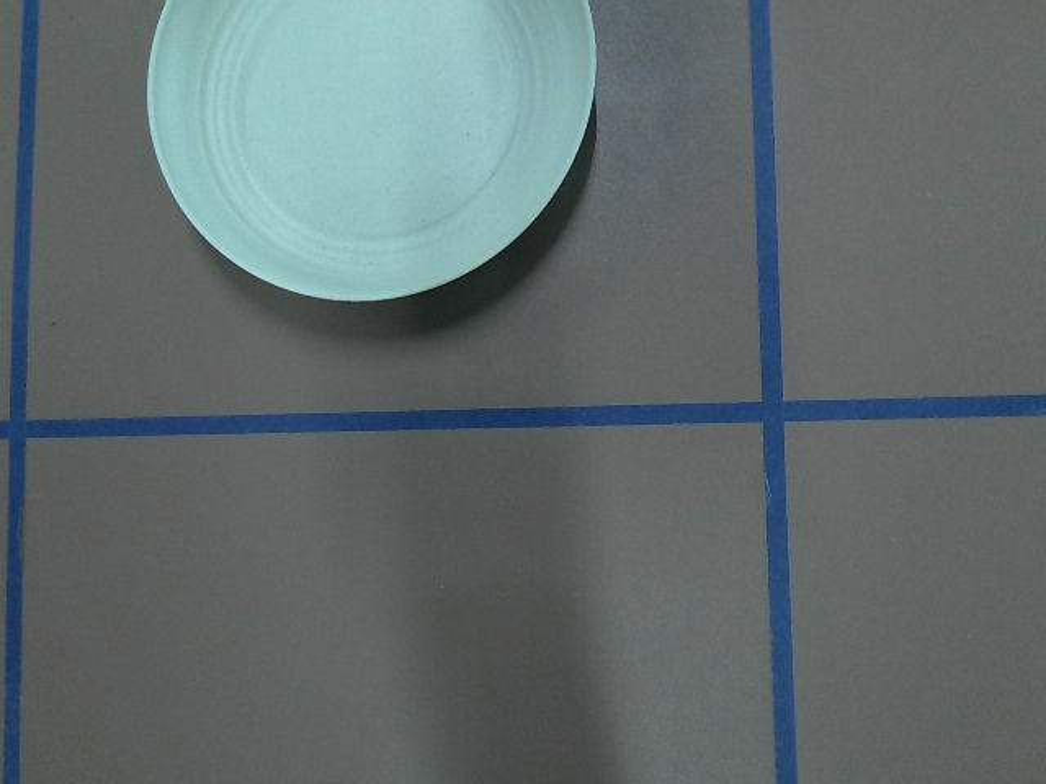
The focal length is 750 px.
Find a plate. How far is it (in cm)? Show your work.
Position in the image: (357, 147)
Edges: (156, 150), (577, 150)
Size in the image = 577 − 156 = 421 px
True size ≈ 21.5 cm
Distance = focal length × true size / size in the image = 750 × 21.5 / 421 = 38.3 cm
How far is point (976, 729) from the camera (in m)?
0.360
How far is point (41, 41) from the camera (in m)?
0.429
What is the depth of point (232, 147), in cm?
40.1
